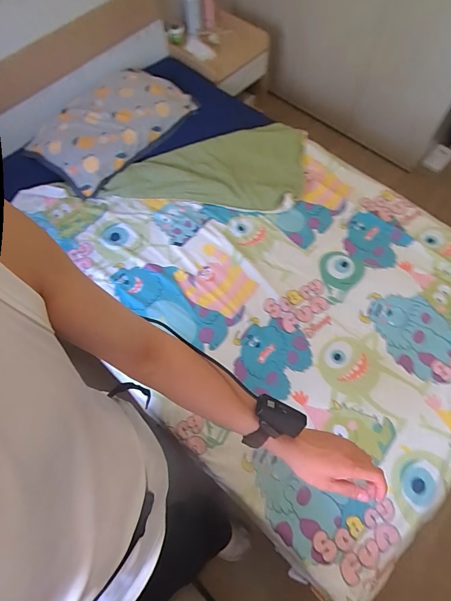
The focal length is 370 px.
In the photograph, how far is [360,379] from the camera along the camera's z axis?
3.663 ft

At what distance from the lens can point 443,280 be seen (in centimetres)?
124.8

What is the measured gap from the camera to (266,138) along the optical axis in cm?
151.6

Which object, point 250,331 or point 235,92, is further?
point 235,92

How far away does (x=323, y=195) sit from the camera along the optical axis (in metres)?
1.44

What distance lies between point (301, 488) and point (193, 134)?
1469mm

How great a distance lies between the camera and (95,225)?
1.39 metres

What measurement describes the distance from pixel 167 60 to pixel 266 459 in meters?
1.87

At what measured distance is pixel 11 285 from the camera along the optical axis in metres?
0.29

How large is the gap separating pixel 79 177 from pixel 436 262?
1353mm

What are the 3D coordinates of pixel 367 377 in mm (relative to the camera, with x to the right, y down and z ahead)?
(436, 235, 1120)

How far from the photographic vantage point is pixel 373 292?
4.048ft

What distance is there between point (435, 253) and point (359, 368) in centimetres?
52.4

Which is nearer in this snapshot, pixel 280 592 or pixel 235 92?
pixel 280 592

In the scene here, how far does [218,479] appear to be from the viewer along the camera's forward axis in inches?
40.45

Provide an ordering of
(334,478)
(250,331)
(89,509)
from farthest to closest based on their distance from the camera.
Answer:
(250,331) → (334,478) → (89,509)

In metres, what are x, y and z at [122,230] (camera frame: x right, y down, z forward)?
(-0.386, -0.260, 1.364)

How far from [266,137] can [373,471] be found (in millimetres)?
1368

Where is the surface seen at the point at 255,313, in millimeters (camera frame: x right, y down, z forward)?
(101, 43, 1219)

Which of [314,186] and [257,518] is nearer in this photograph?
[257,518]

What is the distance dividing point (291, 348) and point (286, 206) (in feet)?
1.88

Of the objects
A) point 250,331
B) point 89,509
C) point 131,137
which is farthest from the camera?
point 131,137

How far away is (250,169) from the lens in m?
1.47
